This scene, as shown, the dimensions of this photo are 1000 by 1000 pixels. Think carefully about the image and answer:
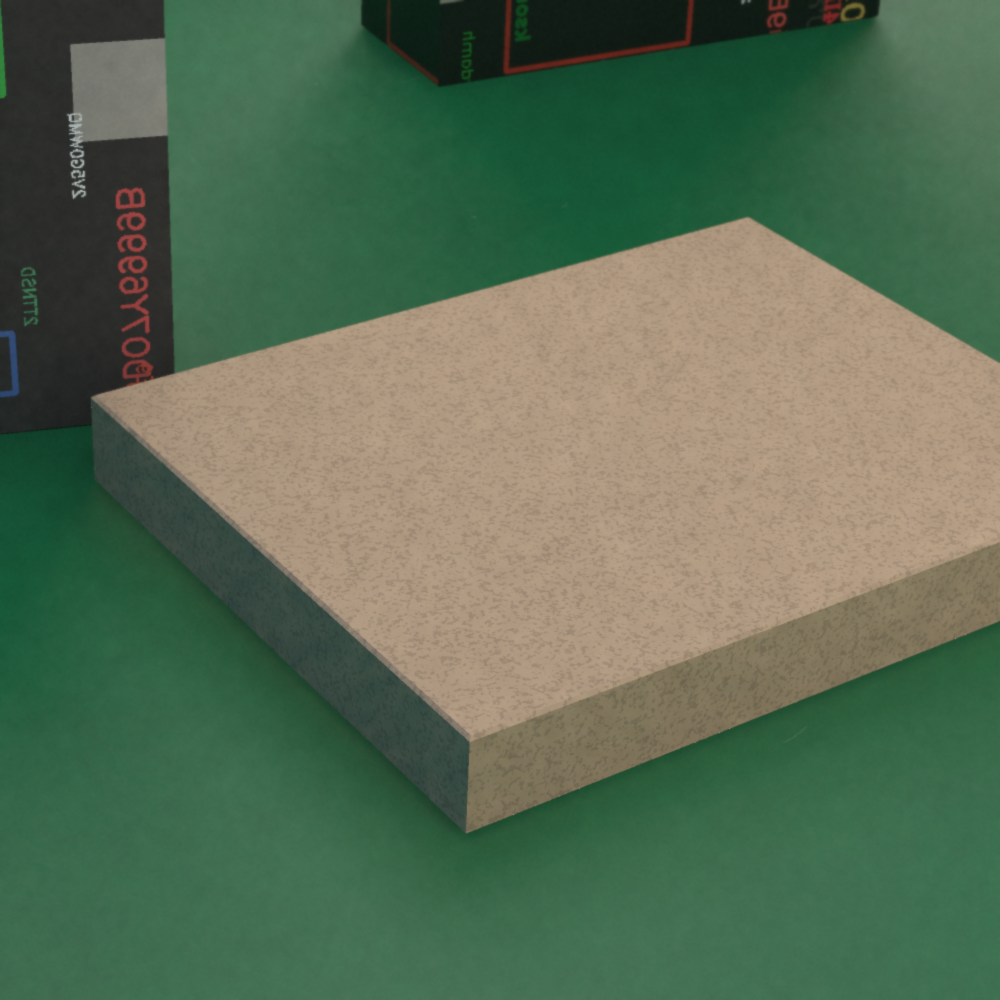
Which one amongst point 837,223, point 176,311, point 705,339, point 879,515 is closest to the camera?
point 879,515

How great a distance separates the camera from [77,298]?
24.52 inches

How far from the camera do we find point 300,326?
2.270 ft

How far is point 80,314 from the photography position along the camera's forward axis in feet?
2.051

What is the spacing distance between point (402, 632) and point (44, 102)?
0.160 metres

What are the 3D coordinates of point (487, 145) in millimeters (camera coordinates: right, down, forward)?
(-4, -109, 800)

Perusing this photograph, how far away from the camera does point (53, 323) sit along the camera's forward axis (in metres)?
0.624

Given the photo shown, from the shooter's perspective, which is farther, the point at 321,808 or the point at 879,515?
the point at 879,515

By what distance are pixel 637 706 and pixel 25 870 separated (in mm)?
124

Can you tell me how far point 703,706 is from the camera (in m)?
0.534

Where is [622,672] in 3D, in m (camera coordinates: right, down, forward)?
(0.024, 0.034, 0.518)

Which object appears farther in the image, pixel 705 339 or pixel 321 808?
pixel 705 339

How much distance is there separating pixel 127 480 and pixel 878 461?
0.567 ft

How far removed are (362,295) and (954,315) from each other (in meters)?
0.162

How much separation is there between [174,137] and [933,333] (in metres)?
0.263

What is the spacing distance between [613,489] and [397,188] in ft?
0.716

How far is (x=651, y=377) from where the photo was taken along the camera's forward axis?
0.625 metres

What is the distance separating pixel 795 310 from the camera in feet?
2.160

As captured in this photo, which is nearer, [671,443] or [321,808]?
[321,808]

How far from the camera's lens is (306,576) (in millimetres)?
544

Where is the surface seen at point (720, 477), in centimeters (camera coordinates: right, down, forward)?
(5.0, -0.5, 58.5)

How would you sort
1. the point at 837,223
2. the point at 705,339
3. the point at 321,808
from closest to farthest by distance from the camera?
the point at 321,808
the point at 705,339
the point at 837,223

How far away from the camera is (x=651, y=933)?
0.487m
